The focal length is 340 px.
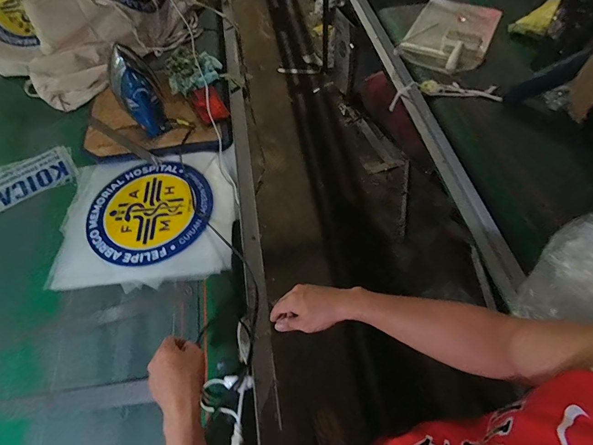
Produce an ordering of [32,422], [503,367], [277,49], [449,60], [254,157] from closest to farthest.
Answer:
1. [503,367]
2. [32,422]
3. [449,60]
4. [254,157]
5. [277,49]

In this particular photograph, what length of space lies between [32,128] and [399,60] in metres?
1.156

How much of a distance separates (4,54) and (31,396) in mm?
1091

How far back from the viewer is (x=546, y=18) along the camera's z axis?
109.3 centimetres

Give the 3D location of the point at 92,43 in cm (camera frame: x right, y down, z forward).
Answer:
(-64.6, -56.5, 108.1)

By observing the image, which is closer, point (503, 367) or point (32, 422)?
point (503, 367)

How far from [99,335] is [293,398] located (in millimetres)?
879

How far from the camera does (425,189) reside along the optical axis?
5.906ft

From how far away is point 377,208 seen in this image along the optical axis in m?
1.828

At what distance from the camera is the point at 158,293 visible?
70.9 centimetres

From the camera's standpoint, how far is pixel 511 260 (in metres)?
0.693

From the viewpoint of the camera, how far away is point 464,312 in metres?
0.469

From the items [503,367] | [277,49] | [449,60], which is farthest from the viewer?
[277,49]

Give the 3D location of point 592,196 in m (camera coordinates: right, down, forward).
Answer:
(0.668, -0.059, 0.773)

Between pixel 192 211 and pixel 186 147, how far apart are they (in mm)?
215

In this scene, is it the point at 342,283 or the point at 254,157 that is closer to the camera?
the point at 342,283

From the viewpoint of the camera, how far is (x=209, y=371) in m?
0.621

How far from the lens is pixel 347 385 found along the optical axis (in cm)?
132.5

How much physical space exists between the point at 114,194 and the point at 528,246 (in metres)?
0.954

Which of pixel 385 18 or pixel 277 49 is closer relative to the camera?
pixel 385 18

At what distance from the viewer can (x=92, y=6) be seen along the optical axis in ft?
3.417

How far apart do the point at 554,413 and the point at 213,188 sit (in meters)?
0.770

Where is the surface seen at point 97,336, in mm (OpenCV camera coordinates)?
(-386, 220, 662)
